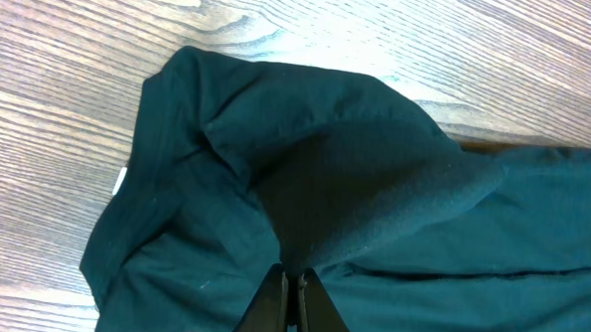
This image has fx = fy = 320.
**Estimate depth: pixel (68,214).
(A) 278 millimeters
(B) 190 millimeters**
(A) 278 millimeters

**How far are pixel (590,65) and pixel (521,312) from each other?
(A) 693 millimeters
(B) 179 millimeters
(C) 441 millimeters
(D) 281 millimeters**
(D) 281 millimeters

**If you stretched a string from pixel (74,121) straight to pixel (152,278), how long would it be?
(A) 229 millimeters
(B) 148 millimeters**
(B) 148 millimeters

